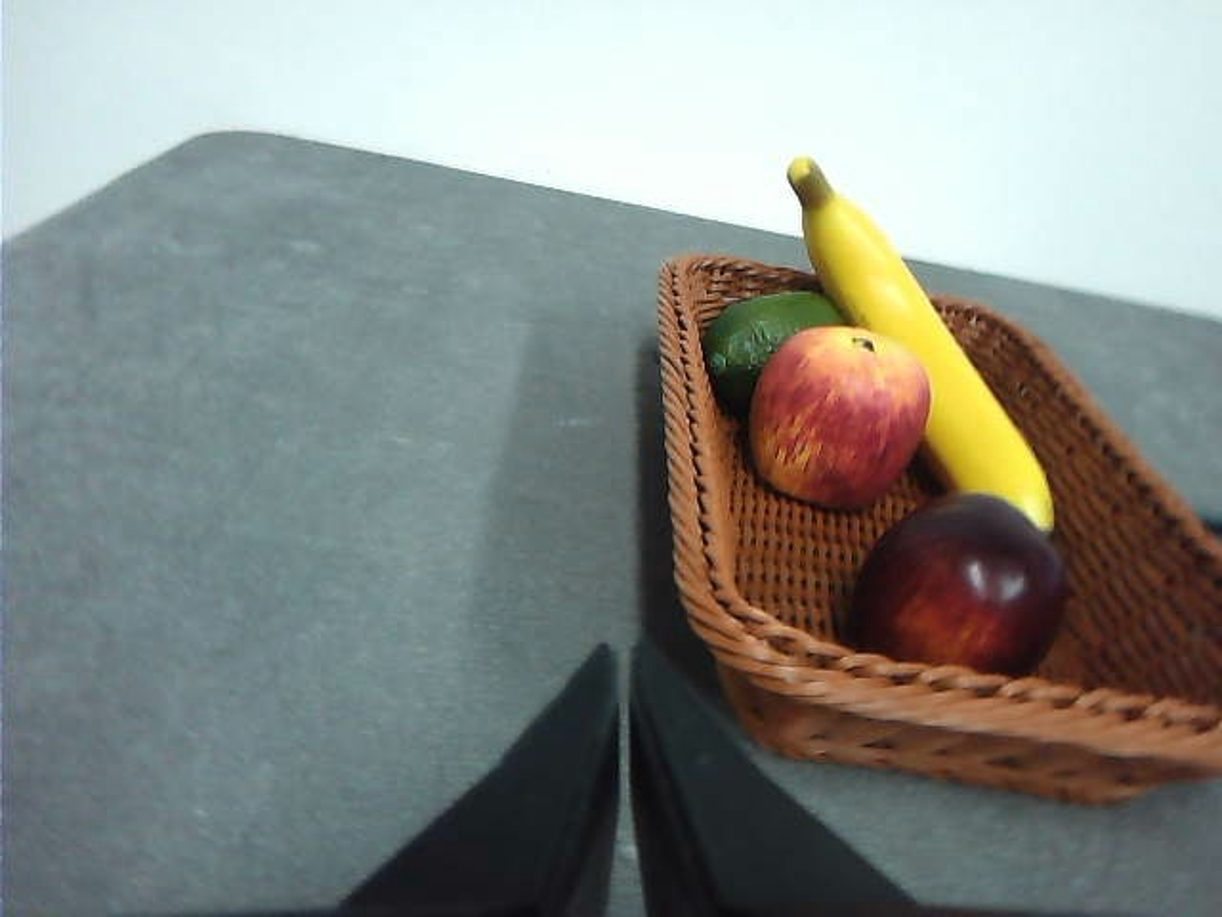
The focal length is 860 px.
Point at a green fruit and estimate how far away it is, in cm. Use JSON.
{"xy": [745, 335], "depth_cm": 38.8}
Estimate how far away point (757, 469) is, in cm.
36.5
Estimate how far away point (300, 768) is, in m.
0.231
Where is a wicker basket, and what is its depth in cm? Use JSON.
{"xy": [1117, 717], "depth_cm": 22.1}
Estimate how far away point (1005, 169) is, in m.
0.695
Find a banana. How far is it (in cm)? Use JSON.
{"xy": [978, 449], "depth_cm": 36.2}
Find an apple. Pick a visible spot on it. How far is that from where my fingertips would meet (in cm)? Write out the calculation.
Where the fingertips would meet: pixel (632, 668), depth ≈ 12.3 cm
Apple: pixel (837, 419), depth ≈ 32.8 cm
Forward = object depth - fingertip depth = 32.8 - 12.3 = 20.5 cm
Right of the fingertips ≈ 7.9 cm
Down from the fingertips ≈ -4.5 cm
Distance = √(forward² + right² + down²) = √(20.5² + 7.9² + (-4.5)²) = 22.4 cm
